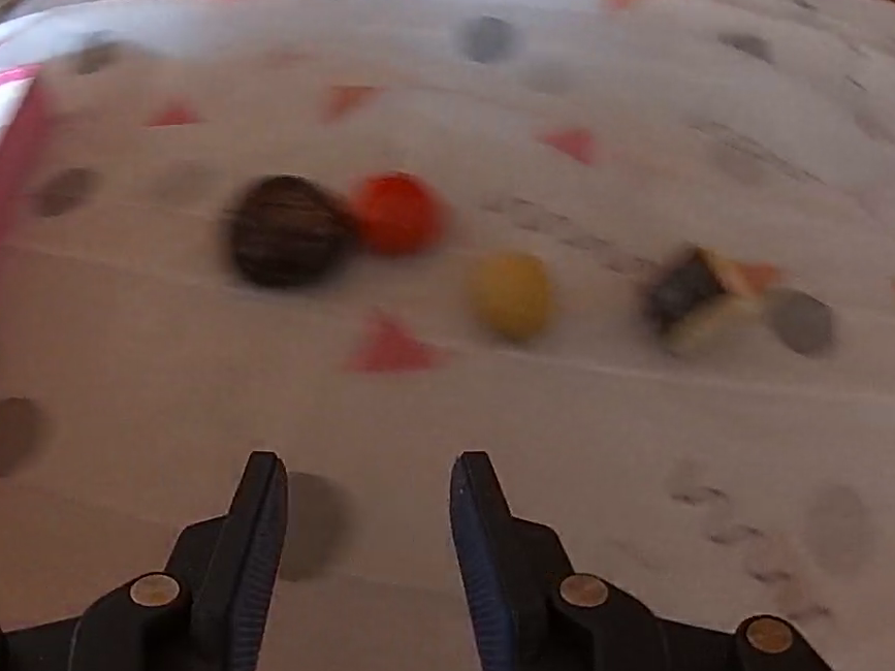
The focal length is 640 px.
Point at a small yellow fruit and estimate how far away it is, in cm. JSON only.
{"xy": [510, 285], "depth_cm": 18.8}
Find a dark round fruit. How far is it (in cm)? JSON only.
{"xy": [291, 234], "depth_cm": 20.6}
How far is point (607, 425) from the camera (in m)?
0.175
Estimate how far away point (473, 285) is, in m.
0.212
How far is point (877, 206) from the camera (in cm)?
21.9
